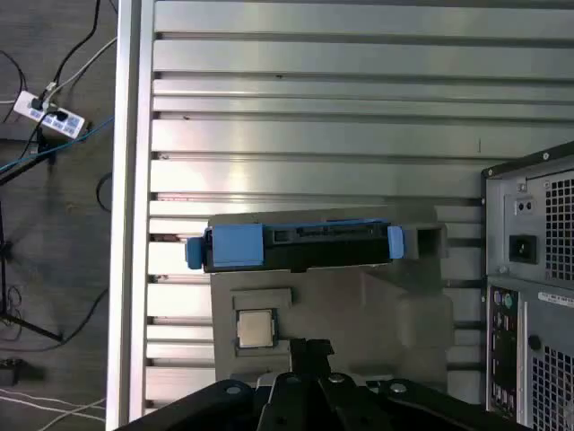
pixel (x=32, y=412) camera range:
116.5 cm
pixel (x=70, y=57) camera distance:
121.1 cm
measured distance pixel (x=70, y=57) to pixel (x=383, y=287):
135.9 cm
distance from camera to pixel (x=97, y=140):
119.4 cm
pixel (x=383, y=287) distance from viewpoint:
33.3 cm
